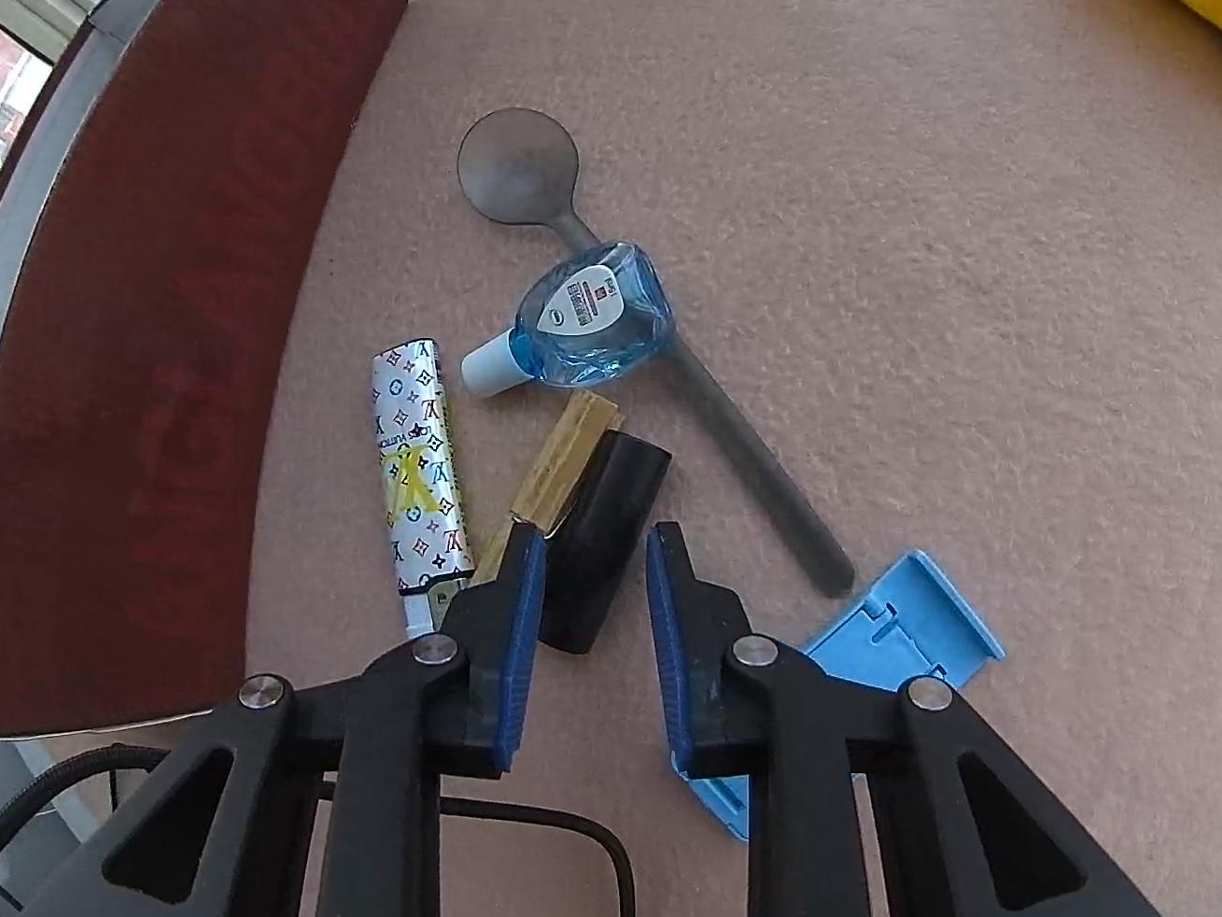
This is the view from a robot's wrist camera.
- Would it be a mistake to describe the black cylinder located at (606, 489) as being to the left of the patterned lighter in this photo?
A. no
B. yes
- B. yes
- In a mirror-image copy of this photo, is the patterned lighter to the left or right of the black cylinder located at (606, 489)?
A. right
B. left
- A. right
